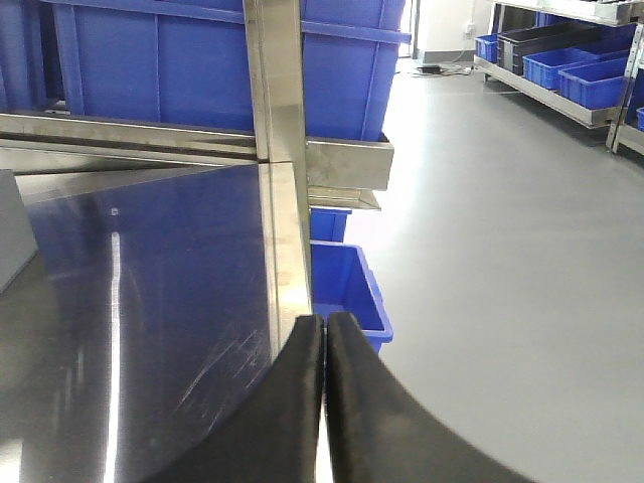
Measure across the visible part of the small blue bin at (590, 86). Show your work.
True size ≈ 36.2 cm
Edge pixels: (560, 92), (623, 81)
Apparent size = sqrt((623 - 560)^2 + (92 - 81)^2) = 64 px
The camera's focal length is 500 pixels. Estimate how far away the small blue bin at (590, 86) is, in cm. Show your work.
Distance = focal length * true size / apparent size = 500 * 36.2 / 64 = 282.8 cm
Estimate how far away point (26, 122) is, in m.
0.642
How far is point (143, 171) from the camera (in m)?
0.626
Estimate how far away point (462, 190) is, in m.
2.427
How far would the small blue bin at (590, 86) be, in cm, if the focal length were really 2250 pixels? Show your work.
Distance = focal length * true size / apparent size = 2250 * 36.2 / 64 = 1272.7 cm
